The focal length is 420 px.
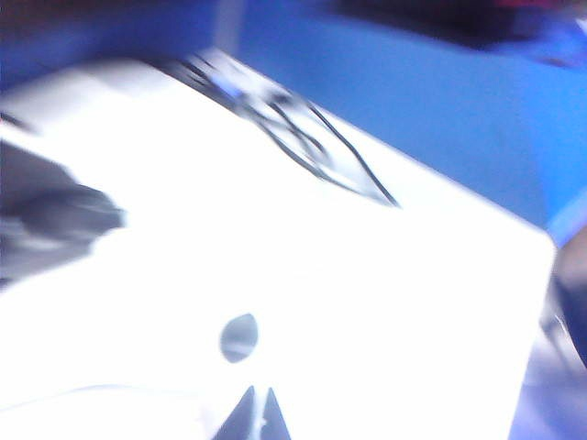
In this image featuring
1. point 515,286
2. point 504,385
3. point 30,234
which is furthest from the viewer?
point 515,286

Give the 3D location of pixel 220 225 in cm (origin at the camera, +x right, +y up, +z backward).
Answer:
(-7.2, -0.3, -36.9)

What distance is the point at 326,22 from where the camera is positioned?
56.6 cm

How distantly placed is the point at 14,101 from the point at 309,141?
33.5 cm

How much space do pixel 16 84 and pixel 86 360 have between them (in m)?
0.314

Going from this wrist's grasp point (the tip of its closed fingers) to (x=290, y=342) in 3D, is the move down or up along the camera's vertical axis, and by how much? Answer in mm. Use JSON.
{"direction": "down", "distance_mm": 52}

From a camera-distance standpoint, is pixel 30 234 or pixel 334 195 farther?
pixel 334 195

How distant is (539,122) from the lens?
49.4 cm

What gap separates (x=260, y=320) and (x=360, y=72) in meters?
0.400

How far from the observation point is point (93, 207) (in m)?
0.317

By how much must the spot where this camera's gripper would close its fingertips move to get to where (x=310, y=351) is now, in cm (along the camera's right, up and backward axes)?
(1.6, -5.9, -21.5)

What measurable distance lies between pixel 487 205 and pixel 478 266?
0.403 ft

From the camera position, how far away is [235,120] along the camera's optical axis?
18.92 inches

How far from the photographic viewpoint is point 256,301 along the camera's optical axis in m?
0.327

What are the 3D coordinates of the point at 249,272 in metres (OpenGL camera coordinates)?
(-0.042, -0.042, -0.342)

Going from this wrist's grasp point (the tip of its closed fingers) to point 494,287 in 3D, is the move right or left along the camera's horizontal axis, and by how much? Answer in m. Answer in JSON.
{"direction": "right", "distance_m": 0.221}

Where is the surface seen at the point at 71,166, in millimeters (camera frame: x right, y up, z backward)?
(-207, 49, -376)

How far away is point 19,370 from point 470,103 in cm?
52.5

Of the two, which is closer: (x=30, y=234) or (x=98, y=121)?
(x=30, y=234)

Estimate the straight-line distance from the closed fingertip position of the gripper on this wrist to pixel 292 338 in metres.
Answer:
0.224

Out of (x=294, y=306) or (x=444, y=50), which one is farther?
(x=444, y=50)

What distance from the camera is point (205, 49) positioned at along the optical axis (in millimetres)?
647

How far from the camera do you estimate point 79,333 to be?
28.2cm

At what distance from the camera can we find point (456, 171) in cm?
58.0

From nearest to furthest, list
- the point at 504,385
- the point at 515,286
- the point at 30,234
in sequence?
the point at 30,234 → the point at 504,385 → the point at 515,286

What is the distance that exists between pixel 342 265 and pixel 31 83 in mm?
374

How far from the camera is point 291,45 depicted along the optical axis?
2.009ft
